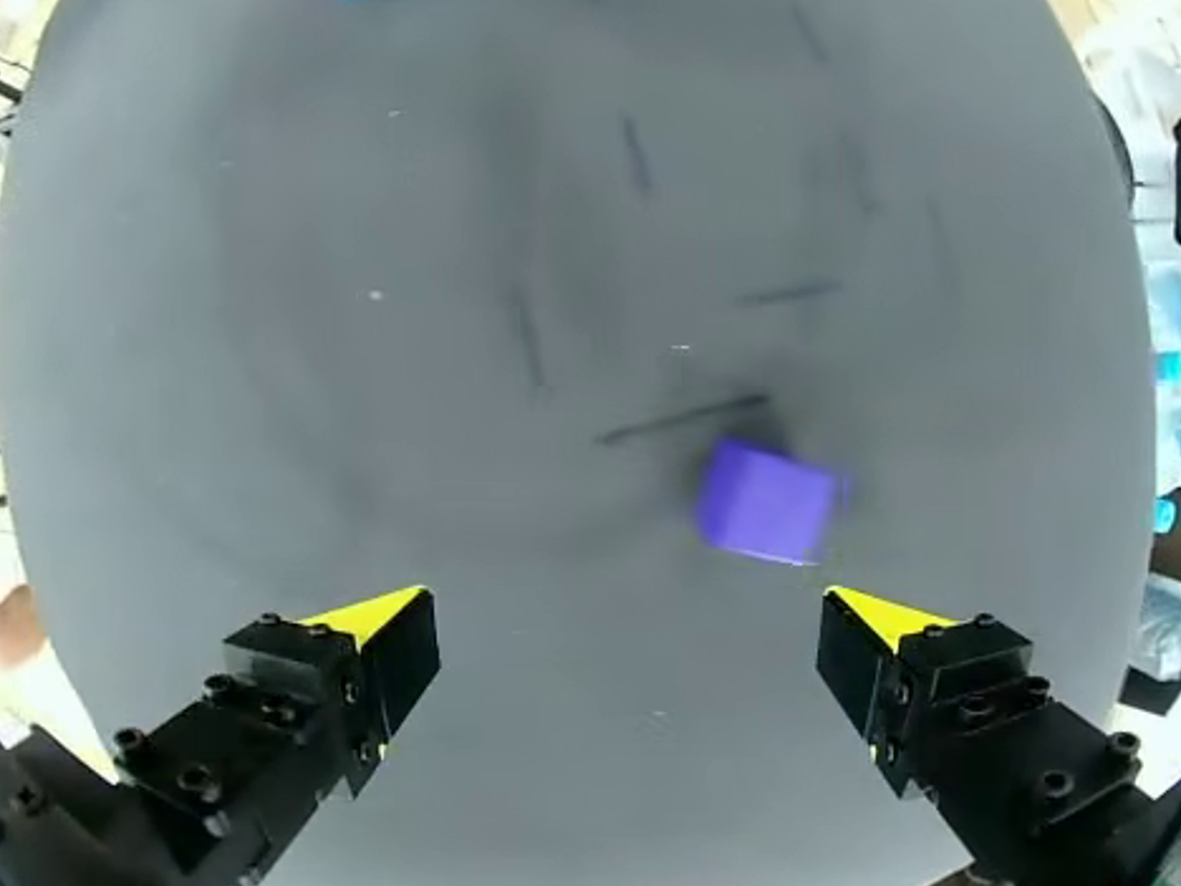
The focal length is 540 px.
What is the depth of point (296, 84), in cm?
14.5
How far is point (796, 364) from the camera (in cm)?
17.8
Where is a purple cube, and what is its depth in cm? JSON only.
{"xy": [763, 503], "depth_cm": 14.8}
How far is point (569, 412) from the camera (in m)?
0.169
